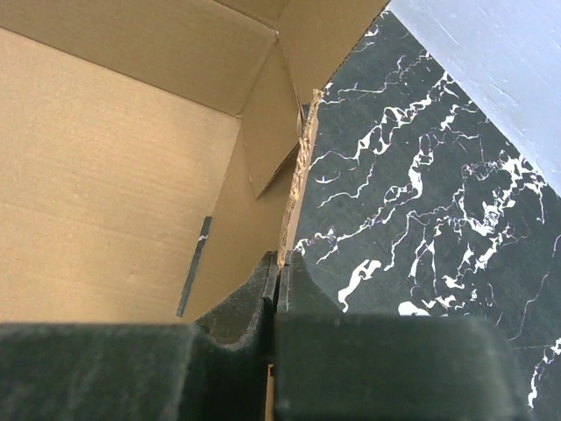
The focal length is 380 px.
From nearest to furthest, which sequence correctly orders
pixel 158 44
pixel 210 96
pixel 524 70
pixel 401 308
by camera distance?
pixel 158 44 → pixel 210 96 → pixel 401 308 → pixel 524 70

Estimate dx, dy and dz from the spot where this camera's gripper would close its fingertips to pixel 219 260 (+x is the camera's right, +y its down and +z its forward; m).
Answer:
(-0.033, 0.007, 0.056)

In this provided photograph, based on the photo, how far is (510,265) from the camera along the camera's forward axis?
0.362 m

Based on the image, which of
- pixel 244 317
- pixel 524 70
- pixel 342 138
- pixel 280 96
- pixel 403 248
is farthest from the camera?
pixel 524 70

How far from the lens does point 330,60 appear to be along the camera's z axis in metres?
0.147

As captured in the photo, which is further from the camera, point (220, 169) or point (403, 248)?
point (403, 248)

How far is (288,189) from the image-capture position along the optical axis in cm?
17.0

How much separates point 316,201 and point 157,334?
286 mm

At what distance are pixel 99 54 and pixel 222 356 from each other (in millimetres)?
221

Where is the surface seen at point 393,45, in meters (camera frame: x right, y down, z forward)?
(0.135, -0.198, 0.449)

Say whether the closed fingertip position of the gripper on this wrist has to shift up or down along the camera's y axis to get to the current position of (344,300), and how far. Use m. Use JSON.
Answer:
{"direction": "down", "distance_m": 0.049}

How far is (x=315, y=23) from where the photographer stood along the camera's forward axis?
15.7cm

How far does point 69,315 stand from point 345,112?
0.941 ft

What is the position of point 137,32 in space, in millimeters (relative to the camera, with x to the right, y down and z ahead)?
(-73, -91, 199)

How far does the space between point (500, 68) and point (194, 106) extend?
38.2 cm

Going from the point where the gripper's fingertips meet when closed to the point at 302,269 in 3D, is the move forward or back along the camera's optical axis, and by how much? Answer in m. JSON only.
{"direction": "back", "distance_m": 0.032}

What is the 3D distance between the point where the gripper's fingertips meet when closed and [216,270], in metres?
0.067

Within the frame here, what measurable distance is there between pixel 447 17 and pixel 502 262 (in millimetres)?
294

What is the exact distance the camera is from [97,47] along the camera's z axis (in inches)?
8.30

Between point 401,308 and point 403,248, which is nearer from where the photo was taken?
point 401,308

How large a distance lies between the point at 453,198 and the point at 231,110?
0.834 ft

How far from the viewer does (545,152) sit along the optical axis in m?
0.436

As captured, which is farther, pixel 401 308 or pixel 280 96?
pixel 401 308

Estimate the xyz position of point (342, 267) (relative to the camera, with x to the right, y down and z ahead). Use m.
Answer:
(0.049, 0.045, 0.298)

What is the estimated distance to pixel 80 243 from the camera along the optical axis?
209mm

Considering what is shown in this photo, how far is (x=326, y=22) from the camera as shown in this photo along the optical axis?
150mm

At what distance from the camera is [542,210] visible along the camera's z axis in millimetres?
416
